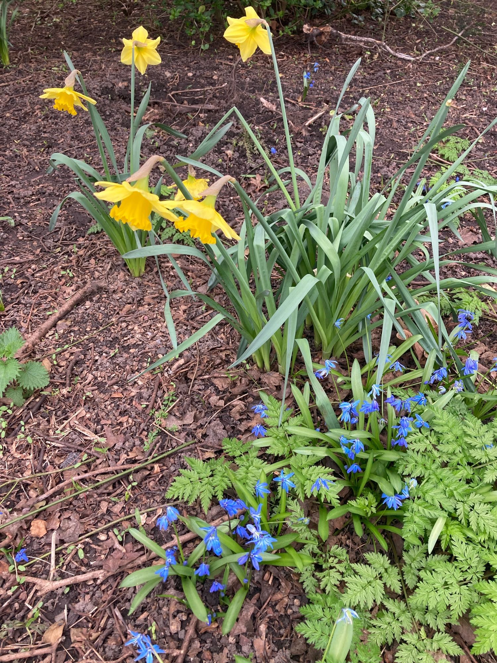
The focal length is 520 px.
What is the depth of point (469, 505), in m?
0.432
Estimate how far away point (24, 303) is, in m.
0.685
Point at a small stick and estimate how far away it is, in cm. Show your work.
Location: (59, 316)
Endpoints: (17, 354), (102, 281)
Span in the image = √((102 − 17)² + (354 − 281)²) = 112 px
Real span ≈ 14.5 cm
Depth = focal length × real span ÷ span in the image = 520 × 14.5 ÷ 112 = 67.3 cm
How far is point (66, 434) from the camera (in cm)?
56.6
